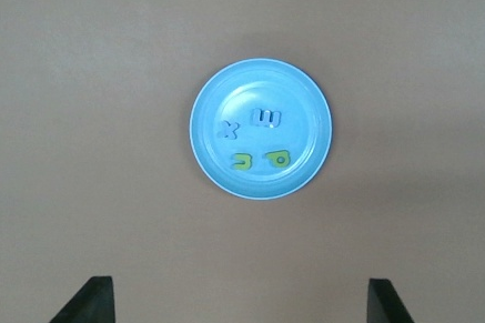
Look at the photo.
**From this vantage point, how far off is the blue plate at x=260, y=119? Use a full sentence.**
Looking through the camera, the blue plate at x=260, y=119 is about 0.620 meters away.

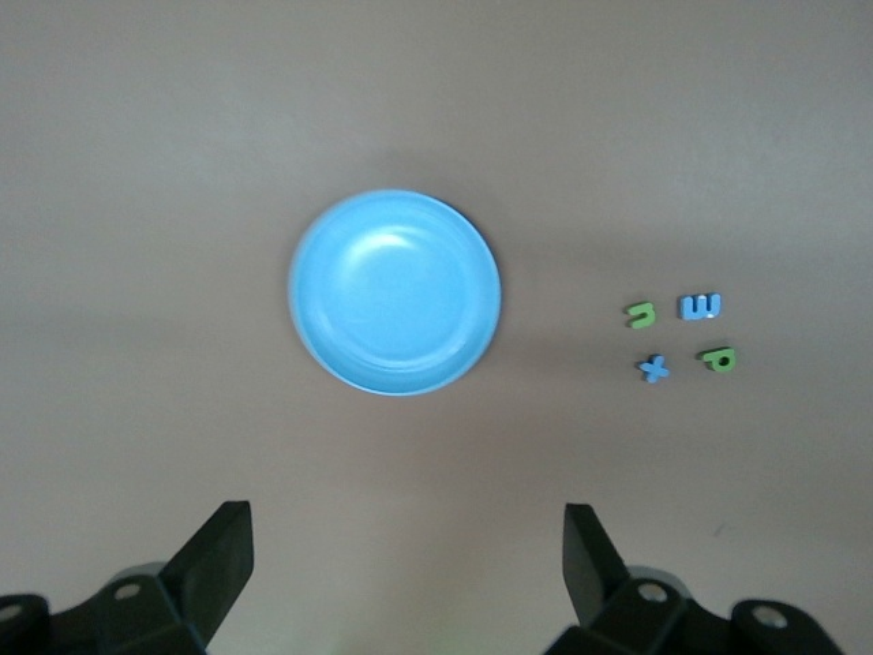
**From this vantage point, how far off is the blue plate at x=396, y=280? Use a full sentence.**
Looking through the camera, the blue plate at x=396, y=280 is about 0.524 meters away.

